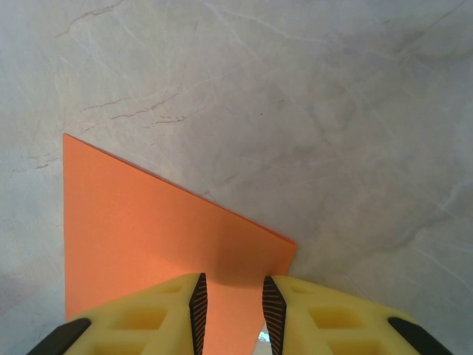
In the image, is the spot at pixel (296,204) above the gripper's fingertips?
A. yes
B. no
A.
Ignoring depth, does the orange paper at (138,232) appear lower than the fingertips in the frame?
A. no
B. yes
A.
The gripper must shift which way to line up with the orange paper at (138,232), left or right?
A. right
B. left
B.
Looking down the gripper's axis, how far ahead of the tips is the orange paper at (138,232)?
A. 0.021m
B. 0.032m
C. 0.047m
A.
